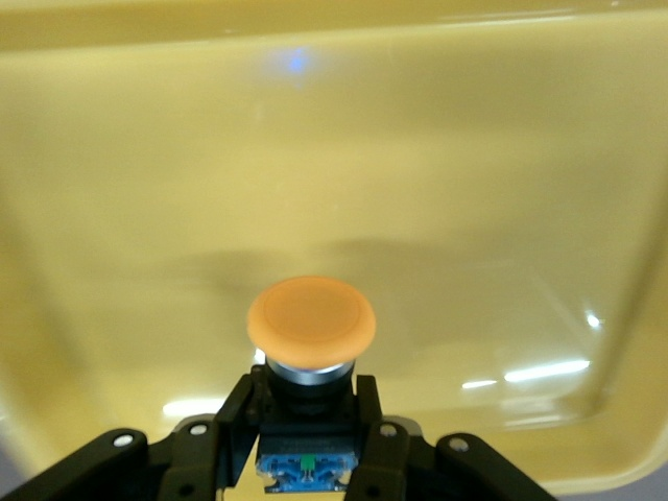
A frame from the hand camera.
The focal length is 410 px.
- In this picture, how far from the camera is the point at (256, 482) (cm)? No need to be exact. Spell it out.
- Twenty-three centimetres.
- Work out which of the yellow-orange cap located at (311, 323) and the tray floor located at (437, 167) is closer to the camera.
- The yellow-orange cap.
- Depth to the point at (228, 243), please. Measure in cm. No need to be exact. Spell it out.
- Seventeen centimetres.
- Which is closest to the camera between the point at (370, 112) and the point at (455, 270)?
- The point at (370, 112).
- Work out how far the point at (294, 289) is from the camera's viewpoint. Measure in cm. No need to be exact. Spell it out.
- Fourteen centimetres.
